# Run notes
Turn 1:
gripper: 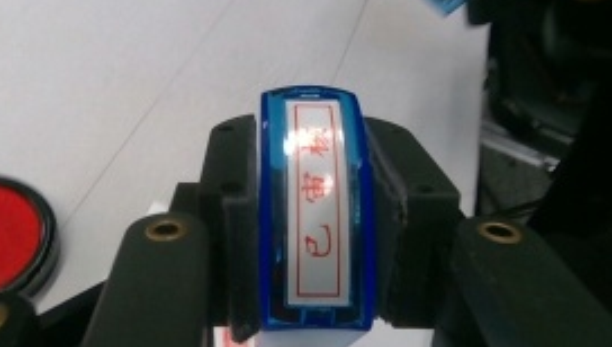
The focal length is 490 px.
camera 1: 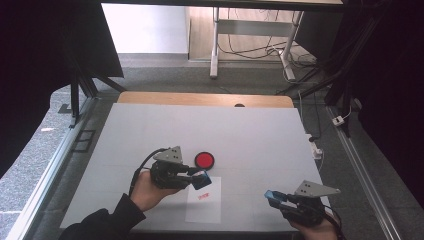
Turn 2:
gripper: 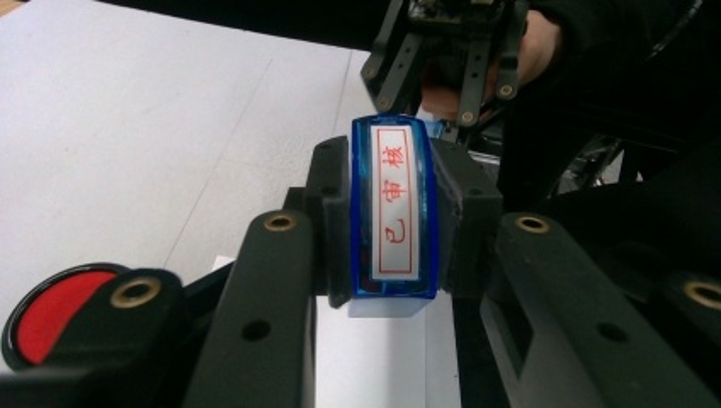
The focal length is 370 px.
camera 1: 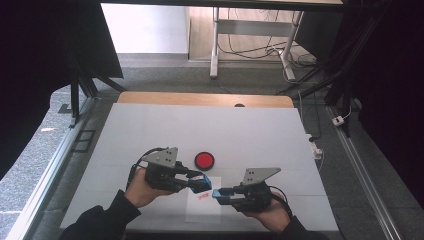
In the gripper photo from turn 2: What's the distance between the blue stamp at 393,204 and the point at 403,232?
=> 7 millimetres
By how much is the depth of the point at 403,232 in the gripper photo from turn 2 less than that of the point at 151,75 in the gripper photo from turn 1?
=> 205 millimetres
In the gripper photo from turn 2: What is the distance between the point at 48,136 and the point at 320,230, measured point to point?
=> 339 millimetres
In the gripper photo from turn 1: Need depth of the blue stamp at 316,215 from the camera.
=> 94 millimetres
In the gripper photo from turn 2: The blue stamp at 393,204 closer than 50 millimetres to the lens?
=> no
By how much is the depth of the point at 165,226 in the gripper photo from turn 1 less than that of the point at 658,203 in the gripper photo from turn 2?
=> 232 millimetres
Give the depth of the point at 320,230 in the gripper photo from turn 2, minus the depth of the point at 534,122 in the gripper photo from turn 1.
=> -691 millimetres
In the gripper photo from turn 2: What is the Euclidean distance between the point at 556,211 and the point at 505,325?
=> 326 millimetres
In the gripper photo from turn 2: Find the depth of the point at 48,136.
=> 306 millimetres
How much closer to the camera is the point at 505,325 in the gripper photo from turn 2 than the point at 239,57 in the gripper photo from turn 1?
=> 254 millimetres
